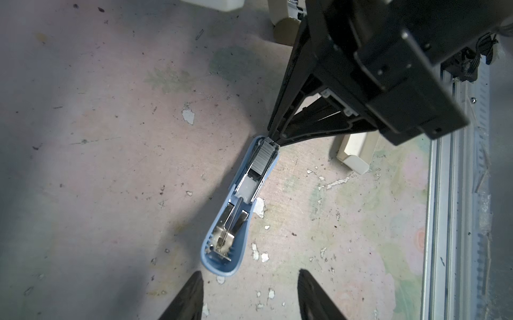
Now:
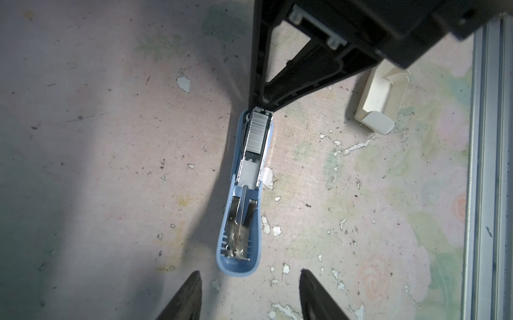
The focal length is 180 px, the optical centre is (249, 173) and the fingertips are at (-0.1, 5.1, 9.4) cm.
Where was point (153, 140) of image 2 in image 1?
[155, 166]
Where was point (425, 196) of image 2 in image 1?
[392, 229]
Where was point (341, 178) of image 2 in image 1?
[323, 210]
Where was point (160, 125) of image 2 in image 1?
[163, 153]
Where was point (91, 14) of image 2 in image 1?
[105, 44]
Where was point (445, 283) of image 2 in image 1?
[407, 308]
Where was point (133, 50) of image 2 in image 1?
[142, 81]
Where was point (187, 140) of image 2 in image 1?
[187, 168]
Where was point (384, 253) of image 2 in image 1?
[357, 279]
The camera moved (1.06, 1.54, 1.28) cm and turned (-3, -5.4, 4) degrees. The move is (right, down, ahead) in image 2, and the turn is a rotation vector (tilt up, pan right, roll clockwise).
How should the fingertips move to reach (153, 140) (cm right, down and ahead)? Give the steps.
In image 1: (155, 166)
Lens distortion: small
Corrected for the turn = (155, 166) rotated by (3, 5.4, -4) degrees = (175, 163)
Disparity in y = 163 - 140 = 23 px
Pixels from centre = 163 - 173 = -10 px
Depth = (focal length · move down - pixels from centre · move ahead) / disparity = (180 · 1.54 - (-10) · 1.28) / 23 = (277.2 - (-12.8)) / 23 = 290 / 23 = 12.6 cm
Right of the camera = (x - centre x) · depth / focal length = (153 - 249) · 12.6 / 180 = -6.7 cm
Down from the camera = (y - centre y) · depth / focal length = (140 - 173) · 12.6 / 180 = -2.3 cm
From the fingertips = (right, down, depth) - fingertips = (-6.7, -2.3, 12.6) - (-0.1, 5.1, 9.4) = (-6.6, -7.4, 3.2) cm
Is that point where the fingertips would close? no
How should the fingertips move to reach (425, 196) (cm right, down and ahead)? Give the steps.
In image 1: (392, 229)
Lens distortion: small, but non-square pixels can throw off triangulation
Depth ≈ 18.3 cm
Right of the camera ≈ 17.9 cm
Down from the camera ≈ 2.1 cm
From the fingertips = (right, down, depth) - fingertips = (17.9, 2.1, 18.3) - (-0.1, 5.1, 9.4) = (18.0, -3.0, 8.9) cm
Is that point where the fingertips would close? no
